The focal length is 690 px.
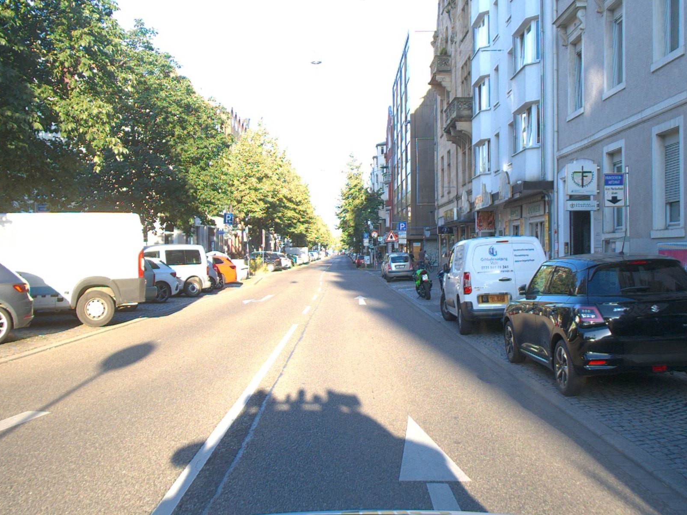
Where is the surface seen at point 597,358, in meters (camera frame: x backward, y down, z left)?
(-7.12, 1.00, -2.62)

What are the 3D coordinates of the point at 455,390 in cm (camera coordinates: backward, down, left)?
(-804, 148, -130)

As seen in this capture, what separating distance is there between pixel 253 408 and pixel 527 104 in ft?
64.3

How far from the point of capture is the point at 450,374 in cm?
924

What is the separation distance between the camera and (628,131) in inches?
649

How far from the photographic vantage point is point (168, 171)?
3001cm

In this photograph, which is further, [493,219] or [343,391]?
[493,219]

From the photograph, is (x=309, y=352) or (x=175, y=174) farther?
(x=175, y=174)

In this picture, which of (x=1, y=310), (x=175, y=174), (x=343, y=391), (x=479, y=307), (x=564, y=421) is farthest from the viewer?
(x=175, y=174)

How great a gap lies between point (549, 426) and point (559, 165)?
1680 centimetres

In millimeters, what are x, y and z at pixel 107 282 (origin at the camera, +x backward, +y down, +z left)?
(-14404, 488, 4846)

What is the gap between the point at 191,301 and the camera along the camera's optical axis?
23.5 m

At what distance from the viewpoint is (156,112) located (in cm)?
2981

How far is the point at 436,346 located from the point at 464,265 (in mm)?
2017

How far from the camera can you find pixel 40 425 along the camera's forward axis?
6374 millimetres

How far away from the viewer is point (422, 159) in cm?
6964

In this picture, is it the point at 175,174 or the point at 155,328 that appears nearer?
the point at 155,328

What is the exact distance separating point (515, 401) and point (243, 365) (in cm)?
404

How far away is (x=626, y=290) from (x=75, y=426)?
18.3 ft

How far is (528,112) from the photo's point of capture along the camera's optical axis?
24.9m

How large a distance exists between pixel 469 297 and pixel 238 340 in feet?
14.5

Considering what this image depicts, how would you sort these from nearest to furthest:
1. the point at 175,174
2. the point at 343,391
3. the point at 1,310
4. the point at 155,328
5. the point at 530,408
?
the point at 530,408, the point at 343,391, the point at 1,310, the point at 155,328, the point at 175,174

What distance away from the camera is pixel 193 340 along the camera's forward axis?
12.7 meters
